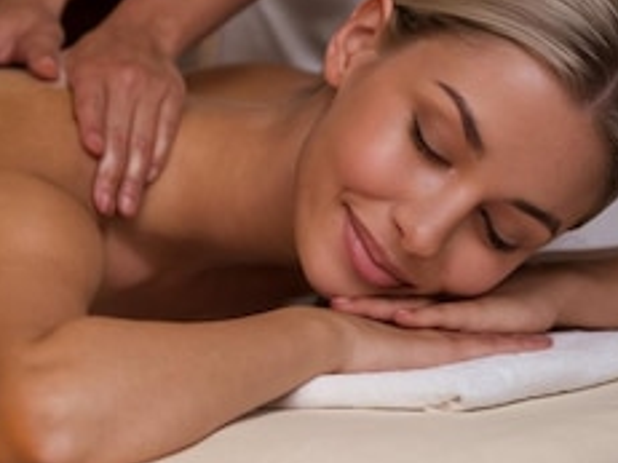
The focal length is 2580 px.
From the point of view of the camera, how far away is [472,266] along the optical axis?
2.06 meters

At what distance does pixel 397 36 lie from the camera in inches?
81.7

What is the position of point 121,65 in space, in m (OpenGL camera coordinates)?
(-0.16, 0.14, -2.22)

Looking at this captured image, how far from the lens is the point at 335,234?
2030 millimetres

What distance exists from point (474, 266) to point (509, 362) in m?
0.08

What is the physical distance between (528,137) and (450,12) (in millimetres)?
127

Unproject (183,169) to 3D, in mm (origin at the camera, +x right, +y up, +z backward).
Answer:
(-106, 52, -2179)

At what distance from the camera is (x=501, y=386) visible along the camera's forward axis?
201 cm

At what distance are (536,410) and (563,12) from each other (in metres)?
0.31

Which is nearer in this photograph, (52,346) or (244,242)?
(52,346)

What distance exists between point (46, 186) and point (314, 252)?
22 cm

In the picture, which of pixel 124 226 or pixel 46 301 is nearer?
pixel 46 301

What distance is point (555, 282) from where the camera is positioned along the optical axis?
2.26m

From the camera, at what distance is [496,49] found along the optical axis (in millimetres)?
2011

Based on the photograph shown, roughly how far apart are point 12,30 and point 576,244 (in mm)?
637

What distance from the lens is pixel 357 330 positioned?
2013mm

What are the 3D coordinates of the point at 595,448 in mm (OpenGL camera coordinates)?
(209, -158, -1905)

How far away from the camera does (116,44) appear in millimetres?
2288

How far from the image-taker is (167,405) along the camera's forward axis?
1769 mm

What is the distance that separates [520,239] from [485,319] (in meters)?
0.12
